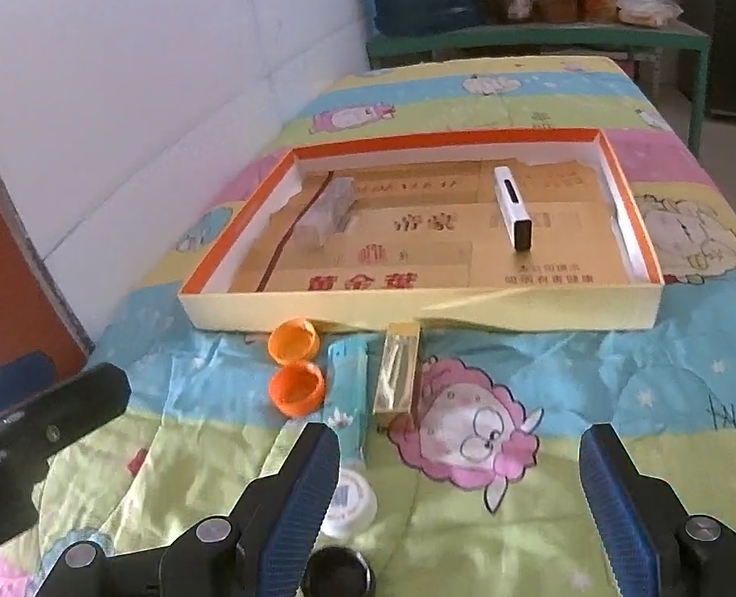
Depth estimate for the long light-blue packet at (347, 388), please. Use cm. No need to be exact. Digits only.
25
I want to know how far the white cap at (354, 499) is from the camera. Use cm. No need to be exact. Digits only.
20
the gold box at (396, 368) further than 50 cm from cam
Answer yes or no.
no
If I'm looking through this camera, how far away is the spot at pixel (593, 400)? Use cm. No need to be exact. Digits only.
22
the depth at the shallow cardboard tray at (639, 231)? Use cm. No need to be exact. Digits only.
27
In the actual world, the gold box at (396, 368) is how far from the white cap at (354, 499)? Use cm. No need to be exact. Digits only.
7
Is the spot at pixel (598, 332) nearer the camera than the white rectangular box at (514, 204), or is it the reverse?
spot at pixel (598, 332)
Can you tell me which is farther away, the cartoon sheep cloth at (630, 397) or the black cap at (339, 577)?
cartoon sheep cloth
